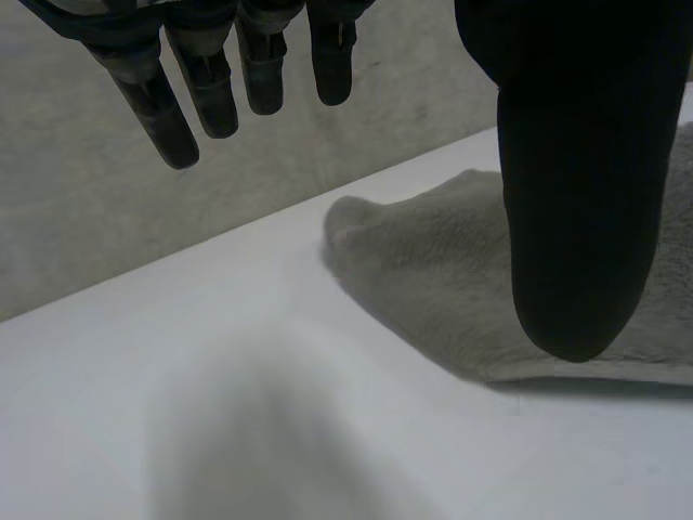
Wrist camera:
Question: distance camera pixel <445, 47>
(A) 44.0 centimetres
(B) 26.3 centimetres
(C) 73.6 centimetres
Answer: C

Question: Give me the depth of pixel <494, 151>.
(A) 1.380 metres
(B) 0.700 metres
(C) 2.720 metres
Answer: B

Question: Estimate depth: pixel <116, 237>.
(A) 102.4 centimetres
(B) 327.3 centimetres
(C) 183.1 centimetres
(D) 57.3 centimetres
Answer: D

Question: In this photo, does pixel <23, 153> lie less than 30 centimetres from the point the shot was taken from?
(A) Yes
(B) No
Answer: B

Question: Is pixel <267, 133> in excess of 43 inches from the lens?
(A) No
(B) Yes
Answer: A

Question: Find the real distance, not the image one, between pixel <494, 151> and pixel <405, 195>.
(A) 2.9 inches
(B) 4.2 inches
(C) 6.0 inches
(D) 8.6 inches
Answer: D

